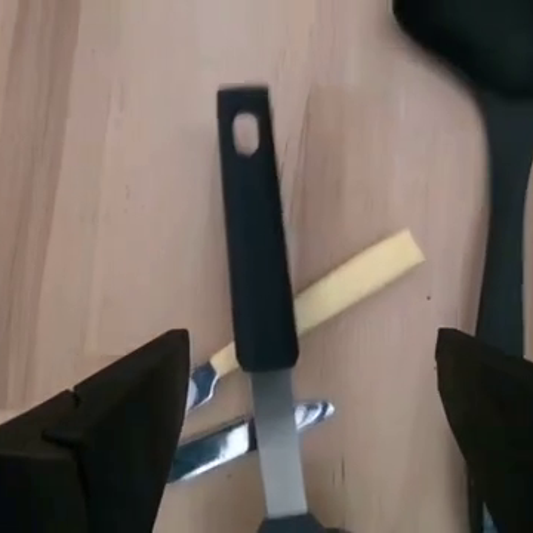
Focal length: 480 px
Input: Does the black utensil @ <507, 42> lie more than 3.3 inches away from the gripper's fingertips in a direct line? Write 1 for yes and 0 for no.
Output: 1
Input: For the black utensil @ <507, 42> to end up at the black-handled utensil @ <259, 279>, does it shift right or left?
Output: left
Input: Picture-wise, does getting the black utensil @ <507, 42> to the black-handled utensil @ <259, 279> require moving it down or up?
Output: down
